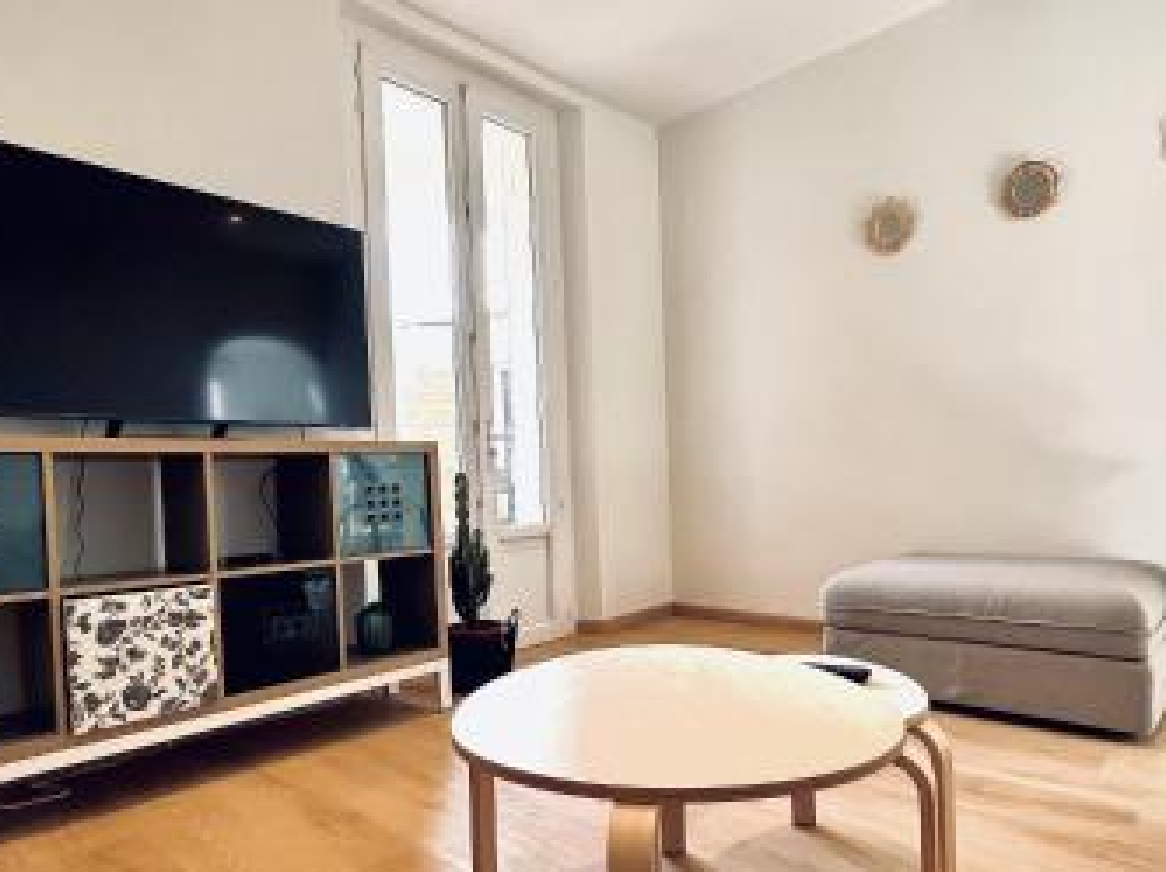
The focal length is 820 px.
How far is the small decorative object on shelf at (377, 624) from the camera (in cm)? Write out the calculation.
Opposite edges: (375, 600), (375, 655)
True size: about 16.7 cm
Apparent size = 655 - 600 = 55 px
Distance = focal length * true size / apparent size = 820 * 16.7 / 55 = 249.0 cm
